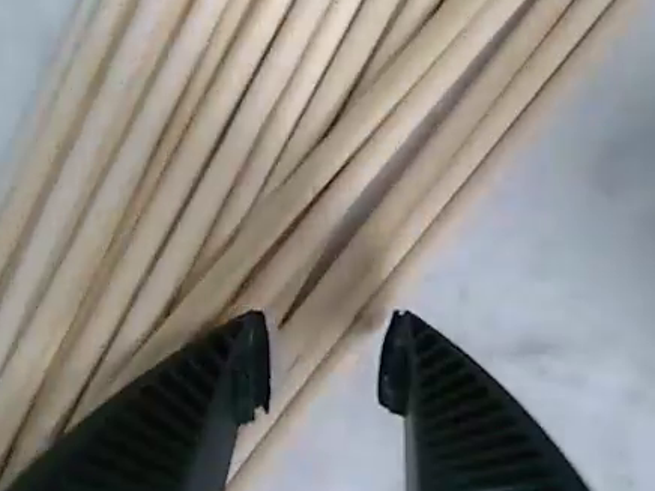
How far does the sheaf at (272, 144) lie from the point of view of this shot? 0.148 m.
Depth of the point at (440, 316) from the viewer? 0.155 m.
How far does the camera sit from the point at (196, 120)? 0.146 m.
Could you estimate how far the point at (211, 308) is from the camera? 0.152 m.
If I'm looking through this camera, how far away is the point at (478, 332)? 0.155 m.
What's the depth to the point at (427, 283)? 0.154 m.
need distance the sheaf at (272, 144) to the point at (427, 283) 0.046 m.
